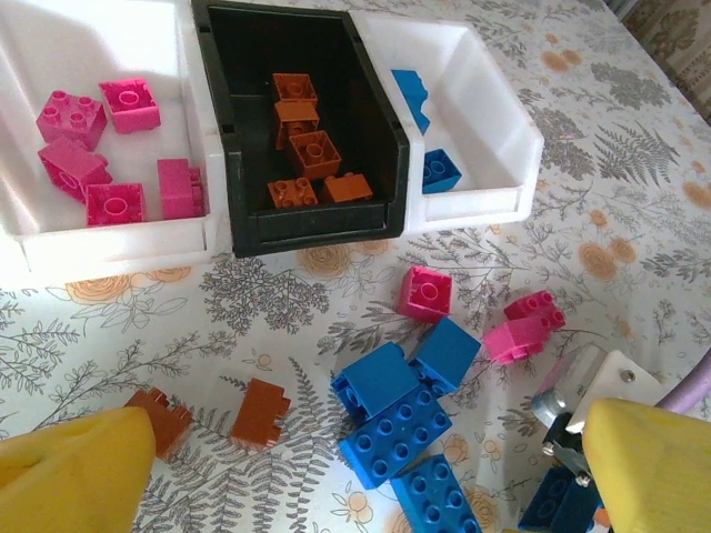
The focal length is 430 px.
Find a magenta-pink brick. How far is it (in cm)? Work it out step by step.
Pixel: (74, 169)
Edge pixels: (51, 143), (91, 183)
Size in pixels = √((91 - 51)² + (183 - 143)²) = 57 px
Physical size ≈ 3.5 cm
Distance from the camera = focal length · physical size / size in pixels = 430 · 3.5 / 57 = 26.4 cm
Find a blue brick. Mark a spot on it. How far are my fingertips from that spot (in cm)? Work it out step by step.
Where the fingertips would meet: pixel (367, 425), depth ≈ 9.4 cm
Blue brick: pixel (391, 439), depth ≈ 25.2 cm
Forward = object depth - fingertip depth = 25.2 - 9.4 = 15.8 cm
Right of the fingertips ≈ 1.7 cm
Down from the fingertips ≈ 6.6 cm
Straight-line distance = √(forward² + right² + down²) = √(15.8² + 1.7² + 6.6²) = 17.2 cm
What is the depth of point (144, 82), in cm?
31.5
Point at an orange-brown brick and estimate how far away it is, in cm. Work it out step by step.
Pixel: (264, 404)
Edge pixels: (250, 447), (272, 384)
Size in pixels = √((272 - 250)² + (447 - 384)²) = 67 px
Physical size ≈ 3.3 cm
Distance from the camera = focal length · physical size / size in pixels = 430 · 3.3 / 67 = 21.2 cm
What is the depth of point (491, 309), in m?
0.34
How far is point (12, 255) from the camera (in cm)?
22.1
